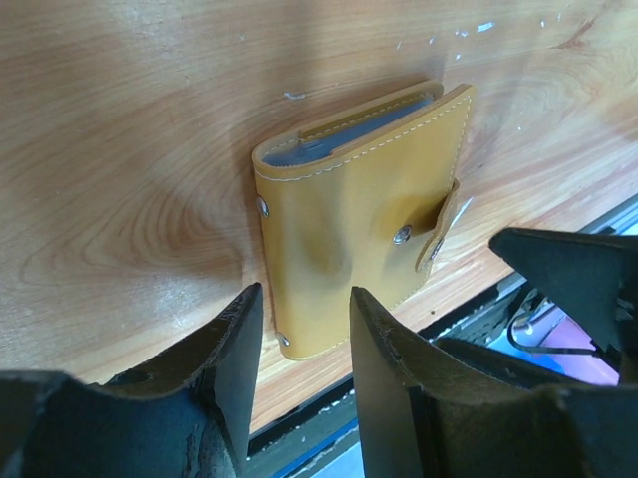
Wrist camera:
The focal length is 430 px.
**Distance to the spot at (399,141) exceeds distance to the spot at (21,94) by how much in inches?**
About 2 inches.

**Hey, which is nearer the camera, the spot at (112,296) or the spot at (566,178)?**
The spot at (112,296).

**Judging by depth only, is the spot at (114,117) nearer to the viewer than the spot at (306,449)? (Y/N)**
Y.

